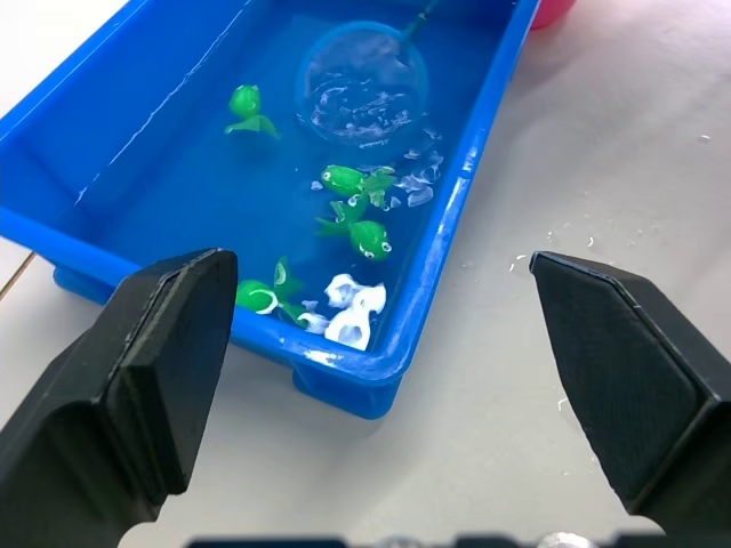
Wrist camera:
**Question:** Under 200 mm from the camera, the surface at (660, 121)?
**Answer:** No

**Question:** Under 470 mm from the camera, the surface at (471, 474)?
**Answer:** Yes

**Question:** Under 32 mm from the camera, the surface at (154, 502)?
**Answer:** No

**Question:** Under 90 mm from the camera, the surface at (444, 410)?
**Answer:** No

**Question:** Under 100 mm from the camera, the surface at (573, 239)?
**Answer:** No

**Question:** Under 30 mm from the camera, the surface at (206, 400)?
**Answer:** No

